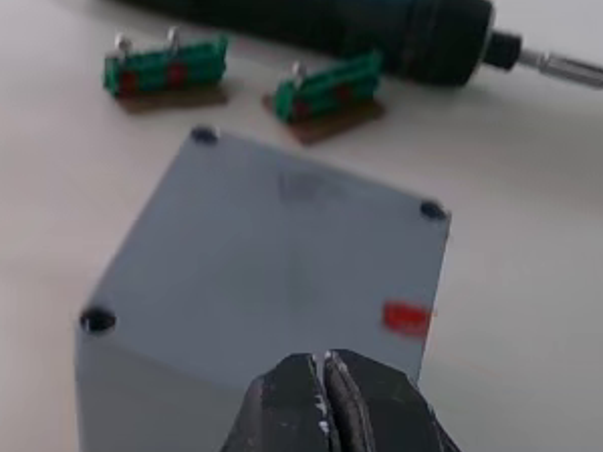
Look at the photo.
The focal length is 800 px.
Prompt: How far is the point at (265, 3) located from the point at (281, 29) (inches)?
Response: 0.5

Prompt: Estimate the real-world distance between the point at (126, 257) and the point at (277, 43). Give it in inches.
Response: 7.4

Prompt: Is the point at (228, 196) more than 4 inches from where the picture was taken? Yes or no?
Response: Yes.

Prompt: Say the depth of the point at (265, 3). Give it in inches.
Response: 12.9

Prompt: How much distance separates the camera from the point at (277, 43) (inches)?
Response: 13.6

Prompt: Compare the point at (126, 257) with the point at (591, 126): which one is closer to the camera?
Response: point at (126, 257)

